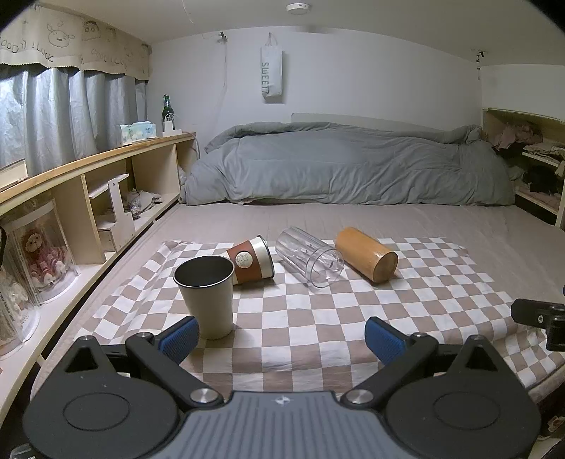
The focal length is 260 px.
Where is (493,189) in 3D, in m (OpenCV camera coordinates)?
(1.210, -0.386, 1.108)

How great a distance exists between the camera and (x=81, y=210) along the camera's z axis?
1.690 feet

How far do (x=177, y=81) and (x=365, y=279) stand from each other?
1510 millimetres

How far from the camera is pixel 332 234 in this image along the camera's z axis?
0.872 m

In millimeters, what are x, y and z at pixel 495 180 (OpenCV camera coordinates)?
(1250, -448, 1113)

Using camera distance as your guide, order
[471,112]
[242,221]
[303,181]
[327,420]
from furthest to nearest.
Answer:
[471,112] > [303,181] > [242,221] > [327,420]

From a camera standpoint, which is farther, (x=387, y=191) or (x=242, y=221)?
(x=387, y=191)

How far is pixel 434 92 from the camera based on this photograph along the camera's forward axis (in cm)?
124.7

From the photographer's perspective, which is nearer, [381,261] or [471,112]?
[381,261]

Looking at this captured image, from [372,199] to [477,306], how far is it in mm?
845

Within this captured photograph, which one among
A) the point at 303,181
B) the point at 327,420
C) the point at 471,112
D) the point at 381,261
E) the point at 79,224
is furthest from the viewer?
the point at 471,112

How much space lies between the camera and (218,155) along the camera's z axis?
3.712 ft

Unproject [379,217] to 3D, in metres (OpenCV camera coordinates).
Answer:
(0.395, -0.160, 1.011)

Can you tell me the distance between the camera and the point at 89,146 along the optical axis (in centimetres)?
79.9

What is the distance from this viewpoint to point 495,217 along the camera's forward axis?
1.001 metres

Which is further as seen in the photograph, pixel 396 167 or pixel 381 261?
pixel 396 167

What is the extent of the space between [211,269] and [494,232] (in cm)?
113.8

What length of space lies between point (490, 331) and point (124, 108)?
5.282 feet

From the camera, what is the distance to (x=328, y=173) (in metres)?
1.144

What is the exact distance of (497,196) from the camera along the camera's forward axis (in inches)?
43.62

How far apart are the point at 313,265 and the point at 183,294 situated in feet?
0.951

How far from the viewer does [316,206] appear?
1.124 m

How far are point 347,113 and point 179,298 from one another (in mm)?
1412
